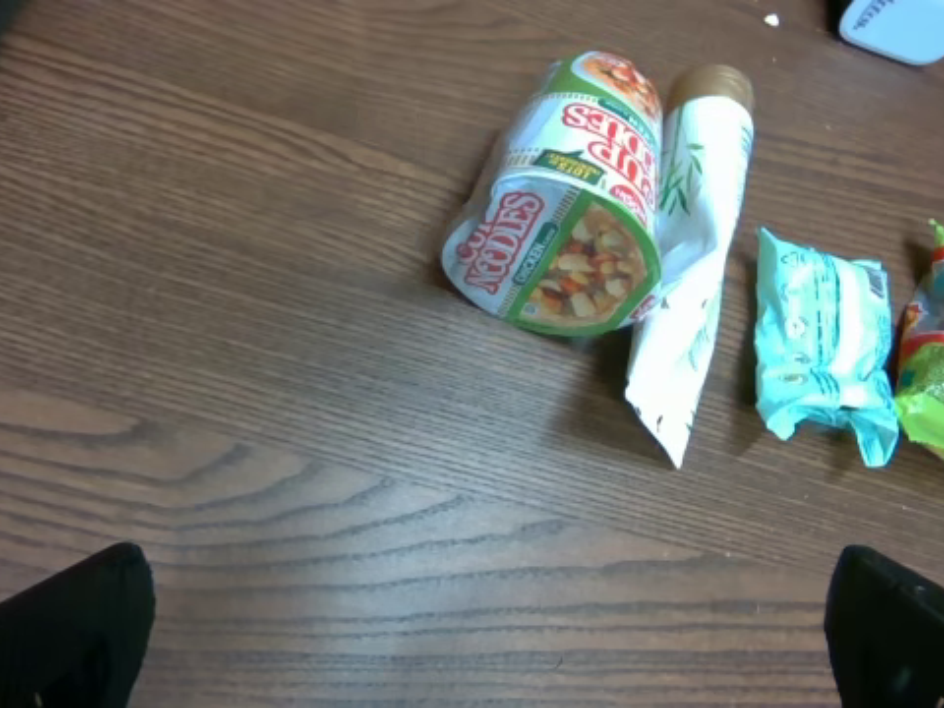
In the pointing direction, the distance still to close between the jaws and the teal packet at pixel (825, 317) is 226 mm.
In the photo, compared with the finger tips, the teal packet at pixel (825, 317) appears higher.
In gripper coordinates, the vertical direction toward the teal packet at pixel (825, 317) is down.
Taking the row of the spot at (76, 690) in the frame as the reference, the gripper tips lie above it.
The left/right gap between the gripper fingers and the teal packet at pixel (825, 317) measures 174 mm right.
